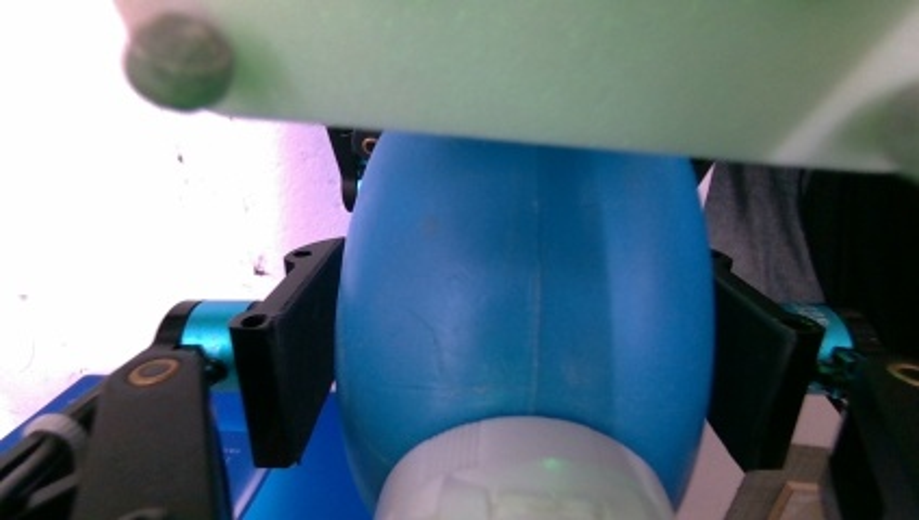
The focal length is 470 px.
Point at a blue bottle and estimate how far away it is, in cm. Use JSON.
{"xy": [525, 293], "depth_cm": 5.8}
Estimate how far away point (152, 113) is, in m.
0.25
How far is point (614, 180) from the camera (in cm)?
6.0
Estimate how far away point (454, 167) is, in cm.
6.2
